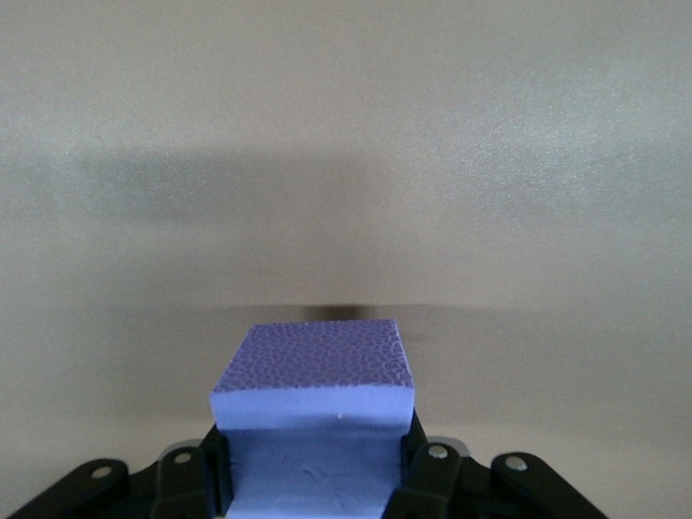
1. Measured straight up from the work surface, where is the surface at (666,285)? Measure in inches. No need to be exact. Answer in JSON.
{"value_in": 0}
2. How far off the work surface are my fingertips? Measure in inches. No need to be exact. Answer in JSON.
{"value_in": 2}
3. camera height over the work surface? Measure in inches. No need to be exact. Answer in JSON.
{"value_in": 8}
